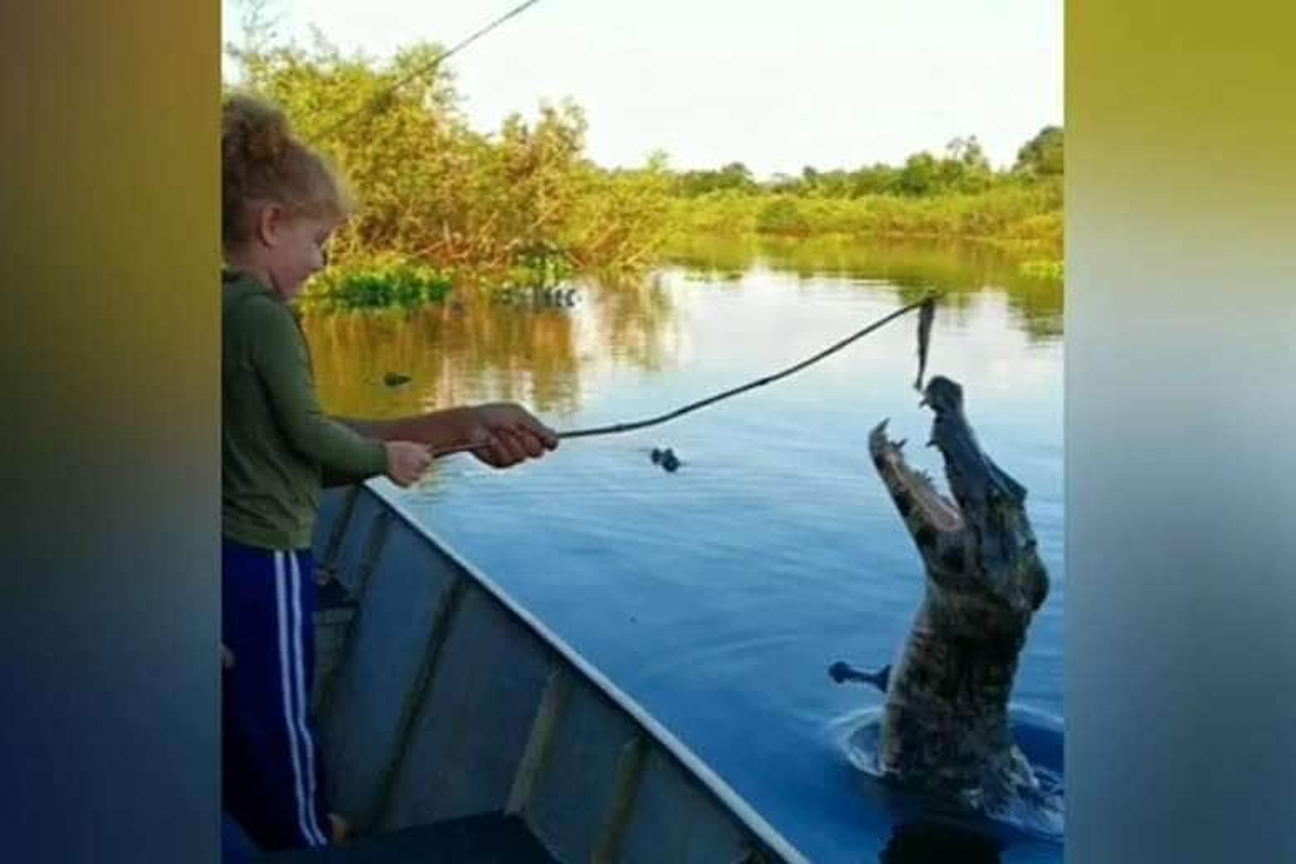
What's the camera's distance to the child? 3.1 m.
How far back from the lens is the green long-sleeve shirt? 3.0 m.
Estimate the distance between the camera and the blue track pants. 3.2 m.
